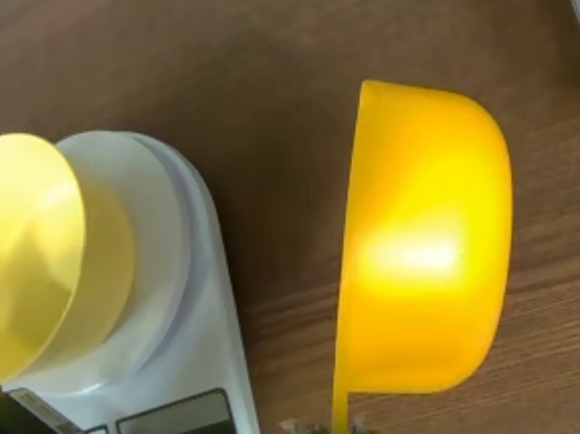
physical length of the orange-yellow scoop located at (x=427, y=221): 5 centimetres
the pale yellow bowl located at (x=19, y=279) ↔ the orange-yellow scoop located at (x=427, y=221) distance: 32 centimetres
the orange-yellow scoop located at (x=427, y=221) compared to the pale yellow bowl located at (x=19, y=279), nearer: The orange-yellow scoop
